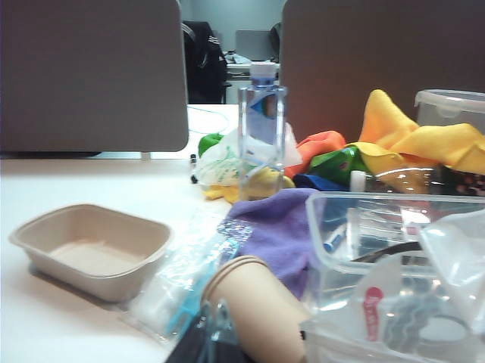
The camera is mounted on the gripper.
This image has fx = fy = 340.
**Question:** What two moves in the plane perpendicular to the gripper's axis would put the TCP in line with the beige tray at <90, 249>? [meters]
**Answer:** The alignment correction needed for the beige tray at <90, 249> in the end effector's frame is 0.198m to the left and 0.213m down.

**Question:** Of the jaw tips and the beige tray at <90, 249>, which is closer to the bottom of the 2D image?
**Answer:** The jaw tips are closer to the bottom edge than the beige tray at <90, 249>.

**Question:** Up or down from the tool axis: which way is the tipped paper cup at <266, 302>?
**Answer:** In the tool frame, pointing straight at the tipped paper cup at <266, 302> requires the gripper to move down.

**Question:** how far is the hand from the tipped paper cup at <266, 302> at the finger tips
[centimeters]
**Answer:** The distance from the fingertips to the tipped paper cup at <266, 302> is 19.5cm.

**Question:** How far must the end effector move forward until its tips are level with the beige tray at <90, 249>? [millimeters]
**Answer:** Counting only the direction the gripper points, the beige tray at <90, 249> is ahead of the jaw tips by 281mm.

